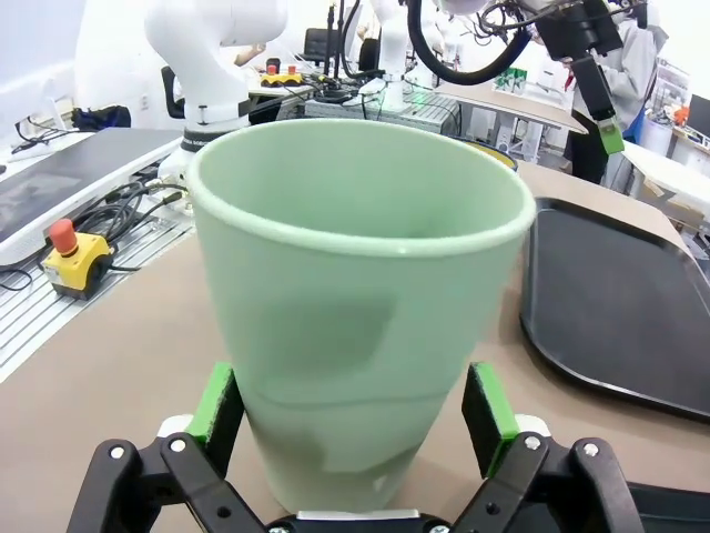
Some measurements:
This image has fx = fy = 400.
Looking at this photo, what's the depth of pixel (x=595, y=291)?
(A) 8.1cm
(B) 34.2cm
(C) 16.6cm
B
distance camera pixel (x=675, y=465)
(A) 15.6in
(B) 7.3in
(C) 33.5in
B
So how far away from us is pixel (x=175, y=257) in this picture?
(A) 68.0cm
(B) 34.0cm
B
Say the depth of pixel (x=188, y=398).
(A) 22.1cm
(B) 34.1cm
A
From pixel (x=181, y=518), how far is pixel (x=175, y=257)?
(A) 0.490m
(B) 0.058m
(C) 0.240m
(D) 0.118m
C
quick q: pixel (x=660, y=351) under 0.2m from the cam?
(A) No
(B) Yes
A
